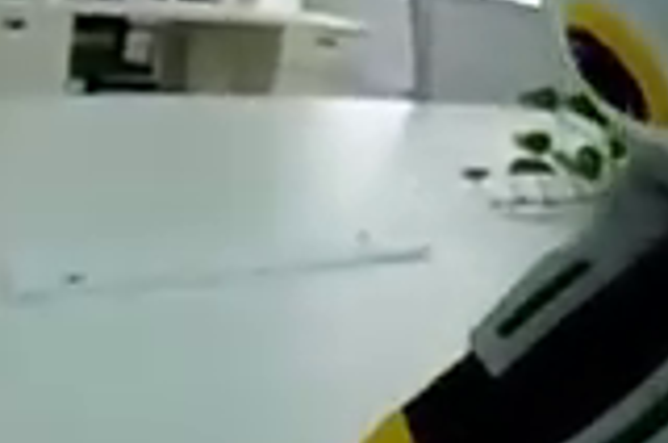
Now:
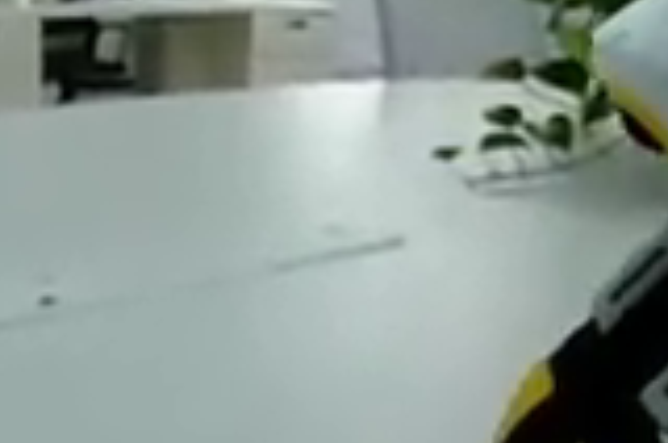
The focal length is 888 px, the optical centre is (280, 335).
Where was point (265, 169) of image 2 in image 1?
[292, 174]
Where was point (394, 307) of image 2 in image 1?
[418, 316]
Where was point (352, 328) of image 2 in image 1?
[376, 332]
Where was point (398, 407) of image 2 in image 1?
hidden
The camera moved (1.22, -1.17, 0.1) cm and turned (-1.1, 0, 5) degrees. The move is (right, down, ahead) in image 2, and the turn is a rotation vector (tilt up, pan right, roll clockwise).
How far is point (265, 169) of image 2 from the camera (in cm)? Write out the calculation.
In image 1: (292, 174)
Lens distortion: small
Corrected for the turn = (292, 174) rotated by (1.1, 0, -5) degrees = (277, 156)
Shift in y = 156 - 169 = -13 px
Pixels from centre = 156 - 335 = -179 px
Depth = (focal length * move down - pixels from centre * move ahead) / shift = (888 * (-1.17) - (-179) * 0.1) / (-13) = (-1038.96 - (-17.9)) / (-13) = -1021.06 / (-13) = 78.5 cm
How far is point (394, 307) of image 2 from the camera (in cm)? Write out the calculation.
In image 1: (418, 316)
Lens distortion: small
Corrected for the turn = (418, 316) rotated by (1.1, 0, -5) degrees = (415, 287)
Shift in x = 415 - 394 = 21 px
Pixels from centre = 415 - 280 = 135 px
Depth = (focal length * move right - pixels from centre * move ahead) / shift = (888 * 1.22 - 135 * 0.1) / 21 = (1083.36 - 13.5) / 21 = 1069.86 / 21 = 50.9 cm
